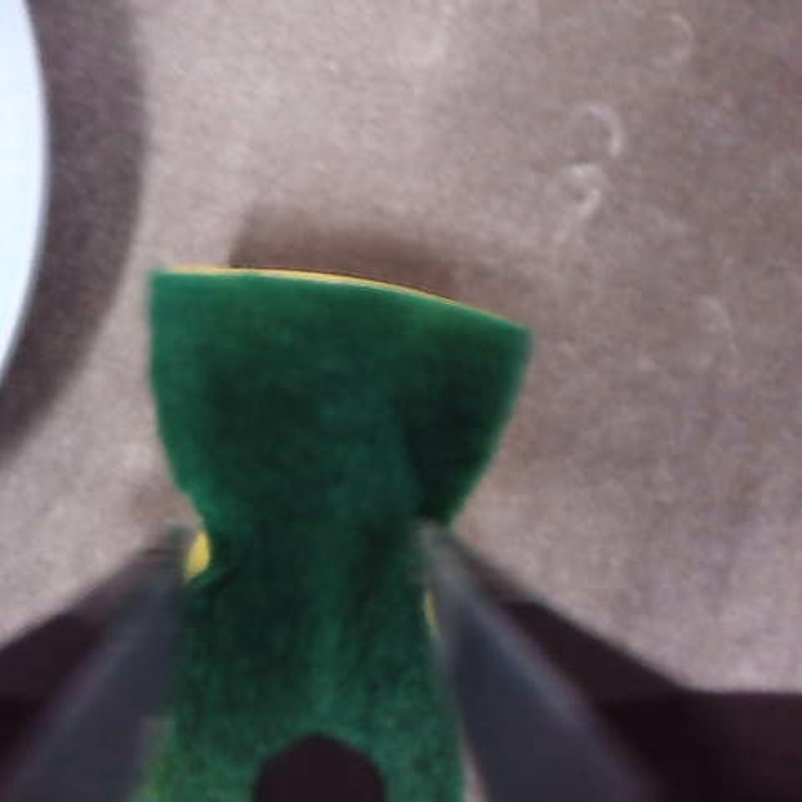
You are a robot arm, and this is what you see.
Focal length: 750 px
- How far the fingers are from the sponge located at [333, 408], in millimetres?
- 25 mm.
